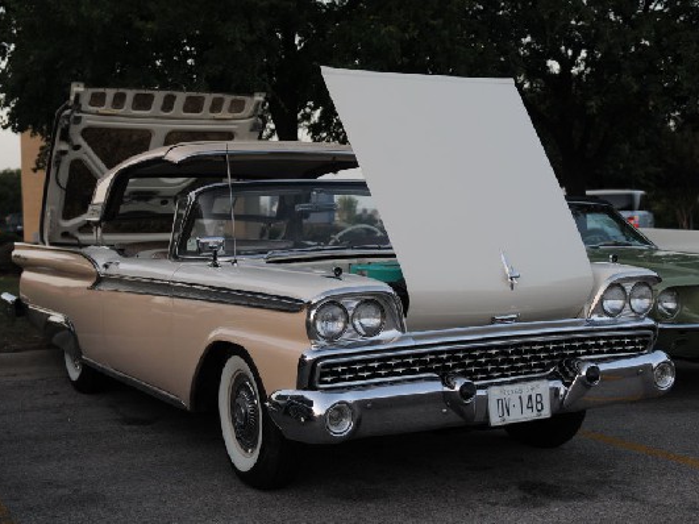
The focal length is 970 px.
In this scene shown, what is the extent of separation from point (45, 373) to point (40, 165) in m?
9.45

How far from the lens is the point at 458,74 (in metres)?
13.3

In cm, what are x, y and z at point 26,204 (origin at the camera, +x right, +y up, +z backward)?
(-1359, 241, -4089)

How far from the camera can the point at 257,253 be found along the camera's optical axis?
5.07m

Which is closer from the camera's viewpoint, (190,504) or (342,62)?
(190,504)

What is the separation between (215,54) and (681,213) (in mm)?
40255

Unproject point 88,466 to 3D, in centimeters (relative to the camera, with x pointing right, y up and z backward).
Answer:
(-133, -105, -496)

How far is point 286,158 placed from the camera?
5913 mm

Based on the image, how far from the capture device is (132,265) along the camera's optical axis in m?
5.62

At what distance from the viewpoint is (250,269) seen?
4.60 m

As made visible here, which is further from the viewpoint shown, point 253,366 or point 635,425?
point 635,425

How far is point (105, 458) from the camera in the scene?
5136 millimetres

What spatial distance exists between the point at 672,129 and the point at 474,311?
2497 centimetres

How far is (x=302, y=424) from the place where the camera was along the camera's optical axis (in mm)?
3865

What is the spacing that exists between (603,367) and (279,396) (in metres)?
1.51

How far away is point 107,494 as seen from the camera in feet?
14.6

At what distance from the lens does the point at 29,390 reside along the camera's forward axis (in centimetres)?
721

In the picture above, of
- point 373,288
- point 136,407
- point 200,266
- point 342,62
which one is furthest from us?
point 342,62

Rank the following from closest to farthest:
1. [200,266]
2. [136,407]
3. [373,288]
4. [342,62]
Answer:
[373,288], [200,266], [136,407], [342,62]

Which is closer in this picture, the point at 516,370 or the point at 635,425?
the point at 516,370

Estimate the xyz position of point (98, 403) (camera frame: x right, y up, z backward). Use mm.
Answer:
(-1731, -974, -6686)

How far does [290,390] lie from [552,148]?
32.3 m

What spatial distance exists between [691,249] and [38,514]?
21.3 ft
